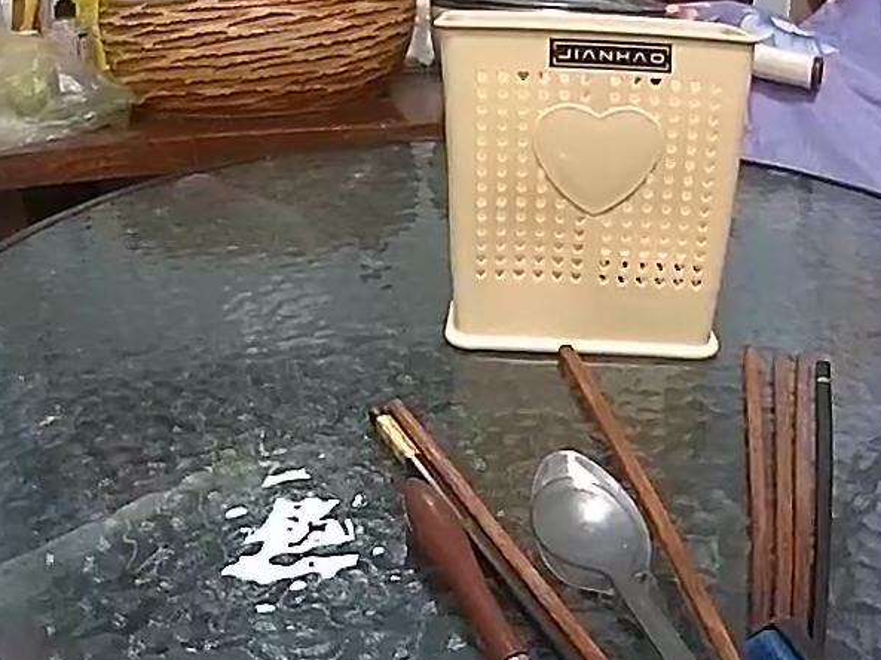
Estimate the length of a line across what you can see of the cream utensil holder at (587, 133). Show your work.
Physical span ≈ 13.1 cm
Edges: (447, 178), (734, 189)
Span in the image = sqrt((734 - 447)^2 + (189 - 178)^2) = 287 px
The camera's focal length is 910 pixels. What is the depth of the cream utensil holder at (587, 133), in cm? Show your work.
Depth = focal length * physical span / span in the image = 910 * 13.1 / 287 = 41.5 cm
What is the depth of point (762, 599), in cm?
26.2
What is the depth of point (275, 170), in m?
0.773
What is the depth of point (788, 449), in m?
0.338
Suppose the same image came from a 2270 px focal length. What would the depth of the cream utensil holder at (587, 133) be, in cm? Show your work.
Depth = focal length * physical span / span in the image = 2270 * 13.1 / 287 = 103.6 cm
